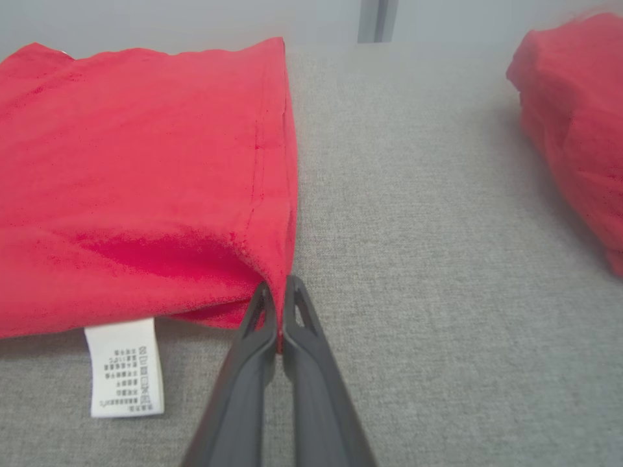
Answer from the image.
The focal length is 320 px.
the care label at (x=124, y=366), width Something like 2.4 centimetres.
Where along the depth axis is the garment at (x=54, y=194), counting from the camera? Maybe 16.5 centimetres.
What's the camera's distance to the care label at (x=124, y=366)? It's about 10.5 centimetres away.
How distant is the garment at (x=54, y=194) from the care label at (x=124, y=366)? Just about 11.3 centimetres.
